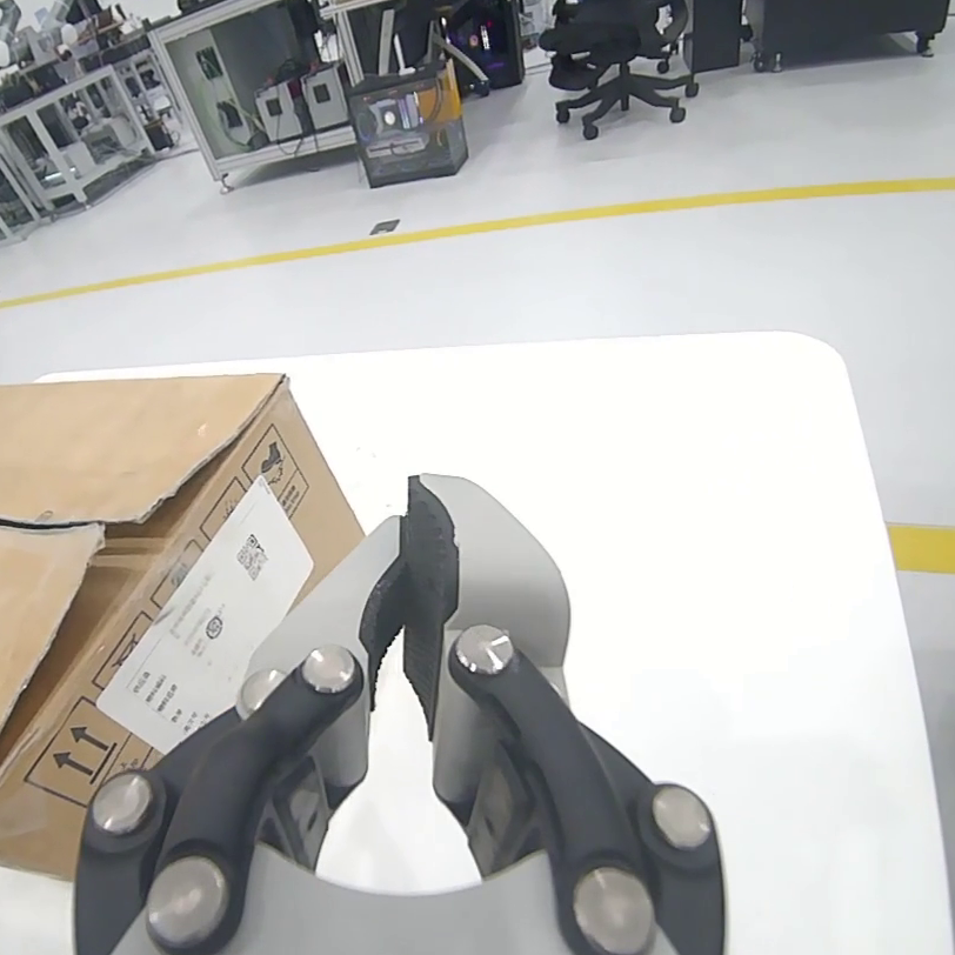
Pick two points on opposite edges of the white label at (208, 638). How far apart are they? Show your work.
Physical size ≈ 12.3 cm
Edges: (139, 736), (292, 523)
Size in pixels = √((292 − 139)² + (736 − 523)²) = 262 px
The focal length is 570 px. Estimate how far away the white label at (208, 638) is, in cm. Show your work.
Distance = focal length × physical size ÷ size in pixels = 570 × 12.3 ÷ 262 = 26.8 cm
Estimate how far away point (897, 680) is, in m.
0.266
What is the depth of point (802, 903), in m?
0.225
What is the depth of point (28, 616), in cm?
21.7
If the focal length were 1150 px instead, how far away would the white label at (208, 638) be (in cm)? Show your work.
Distance = focal length × physical size ÷ size in pixels = 1150 × 12.3 ÷ 262 = 54.0 cm
